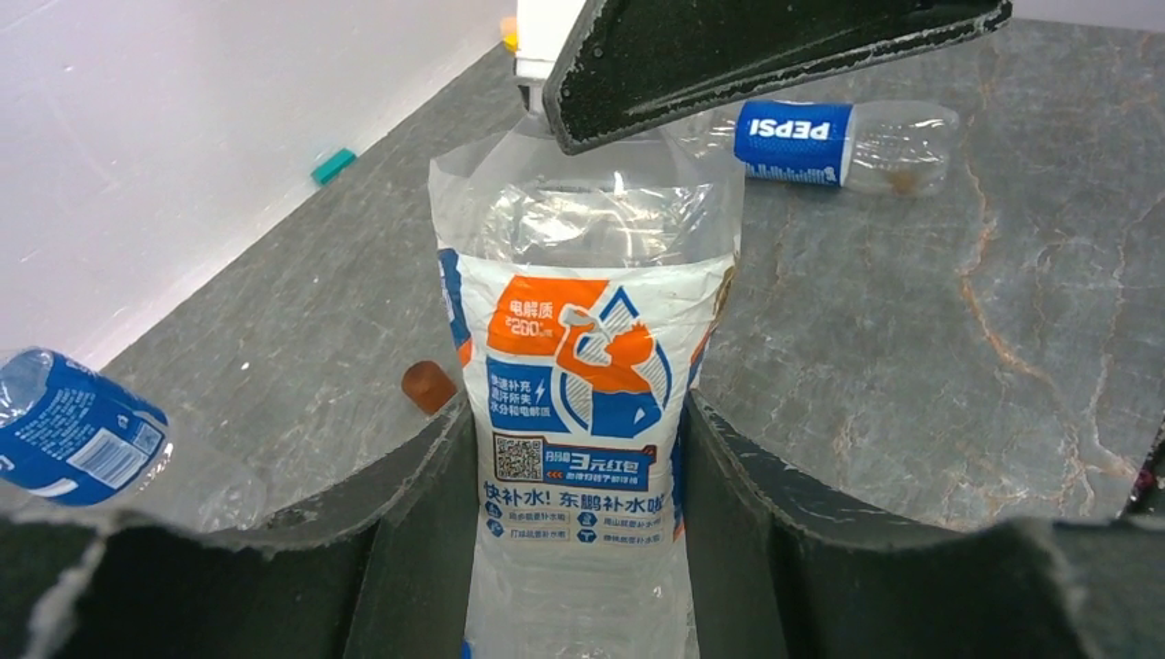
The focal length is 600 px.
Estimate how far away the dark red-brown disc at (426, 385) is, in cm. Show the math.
True span ≈ 3.0 cm
Edges: (411, 401), (443, 369)
Apparent span = √((443 − 411)² + (401 − 369)²) = 45 px
Depth = focal length × true span / apparent span = 600 × 3.0 / 45 = 40.0 cm
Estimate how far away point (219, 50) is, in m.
0.552
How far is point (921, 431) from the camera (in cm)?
32.6
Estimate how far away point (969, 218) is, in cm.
39.9
